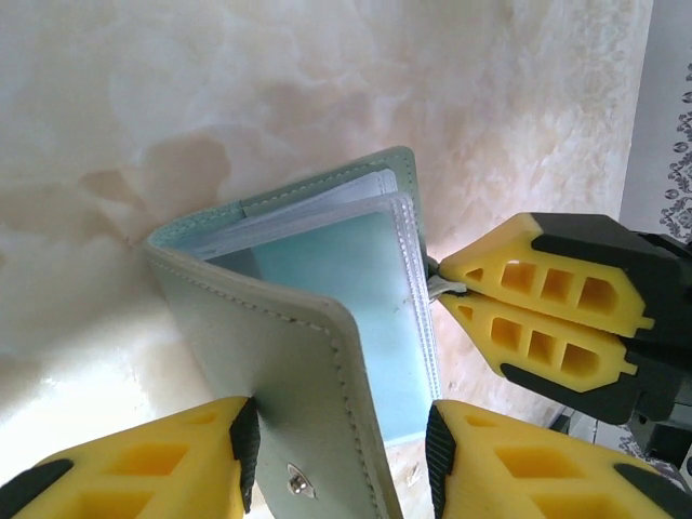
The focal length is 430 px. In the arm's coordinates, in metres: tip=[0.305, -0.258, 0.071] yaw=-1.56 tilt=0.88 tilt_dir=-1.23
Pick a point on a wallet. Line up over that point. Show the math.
Wallet: pixel (354, 378)
Spot straight below the gripper: (205, 349)
Gap right in the picture ≈ -0.015 m, after correcting for the viewing angle (in raw pixels, the point is right of the landing spot)
Gap up in the picture ≈ 0.020 m, after correcting for the viewing angle (in raw pixels, the point is below the landing spot)
Picture right, in the arm's axes = (cos(yaw), sin(yaw)) = (cos(-1.56), sin(-1.56)) = (0.011, -1.000)
Picture up, in the arm's axes = (-sin(yaw), cos(yaw)) = (1.000, 0.011)
Move = gap right × picture right + gap up × picture up = -0.015 × (0.011, -1.000) + 0.020 × (1.000, 0.011) = (0.020, 0.015) m
Goal = tip + move = (0.305, -0.258) + (0.020, 0.015) = (0.325, -0.243) m
Distance to move = √(0.020² + 0.015²) = 0.025 m
Already lined up (within 0.02 m)? 0.025 ≥ 0.02, so no
